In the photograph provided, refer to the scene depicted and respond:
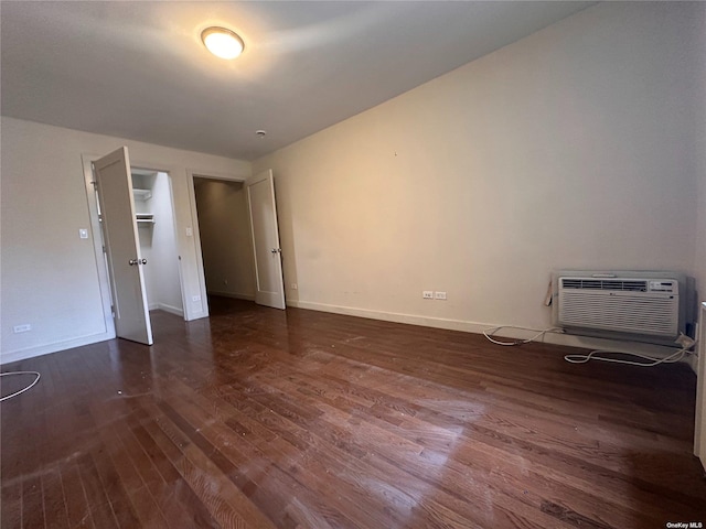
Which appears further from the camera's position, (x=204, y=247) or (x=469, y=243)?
(x=204, y=247)

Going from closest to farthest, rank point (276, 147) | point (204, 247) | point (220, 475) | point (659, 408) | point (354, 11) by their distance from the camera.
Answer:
1. point (220, 475)
2. point (659, 408)
3. point (354, 11)
4. point (276, 147)
5. point (204, 247)

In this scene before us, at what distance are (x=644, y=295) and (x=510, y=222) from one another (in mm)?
1050

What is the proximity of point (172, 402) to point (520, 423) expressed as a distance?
7.25 feet

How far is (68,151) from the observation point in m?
3.19

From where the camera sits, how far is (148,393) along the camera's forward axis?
200 cm

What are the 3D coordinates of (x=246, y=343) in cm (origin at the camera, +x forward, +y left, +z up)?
(294, 118, -87)

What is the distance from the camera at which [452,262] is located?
9.36 ft

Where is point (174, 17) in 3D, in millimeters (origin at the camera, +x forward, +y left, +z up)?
(1772, 1188, 1651)

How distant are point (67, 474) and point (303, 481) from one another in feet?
3.90

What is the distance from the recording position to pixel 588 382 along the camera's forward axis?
1.77 metres

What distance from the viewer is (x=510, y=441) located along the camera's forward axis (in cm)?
133

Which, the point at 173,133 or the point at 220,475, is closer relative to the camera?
the point at 220,475

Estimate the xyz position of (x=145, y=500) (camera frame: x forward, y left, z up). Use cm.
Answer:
(112, 88, -100)

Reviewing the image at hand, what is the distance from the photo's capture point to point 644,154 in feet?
6.29

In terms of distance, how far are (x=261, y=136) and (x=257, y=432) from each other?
3716mm

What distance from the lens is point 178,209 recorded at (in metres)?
4.05

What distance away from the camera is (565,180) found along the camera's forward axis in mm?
2205

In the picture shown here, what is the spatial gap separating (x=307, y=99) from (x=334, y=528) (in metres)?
3.46

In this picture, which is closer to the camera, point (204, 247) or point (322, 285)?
point (322, 285)

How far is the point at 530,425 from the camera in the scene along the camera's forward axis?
1430mm

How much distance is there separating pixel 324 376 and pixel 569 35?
3.29m

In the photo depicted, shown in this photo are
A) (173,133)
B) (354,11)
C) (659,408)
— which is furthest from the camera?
(173,133)
